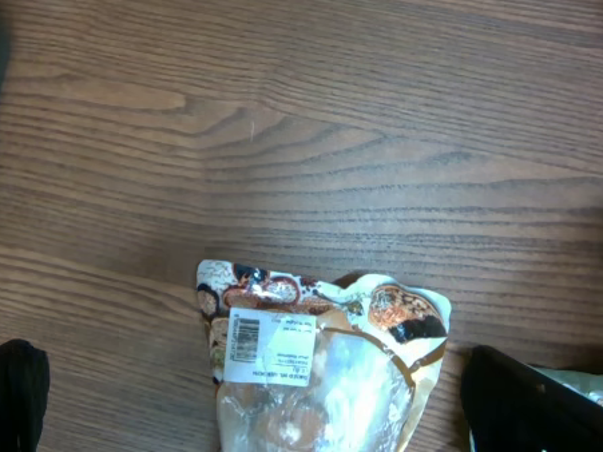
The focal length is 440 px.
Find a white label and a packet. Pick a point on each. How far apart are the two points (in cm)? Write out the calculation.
White label: at (269, 337), depth: about 24.0 cm
Packet: at (325, 351), depth: about 24.8 cm
Offset in the image plane: about 3.4 cm
Depth offset = 24.8 - 24.0 = 0.8 cm
Total distance = sqrt(offset in the image plane^2 + depth offset^2) = sqrt(3.4^2 + 0.8^2) = 3.5 cm
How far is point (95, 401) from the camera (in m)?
0.28
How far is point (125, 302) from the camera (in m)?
0.28
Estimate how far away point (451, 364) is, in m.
0.27
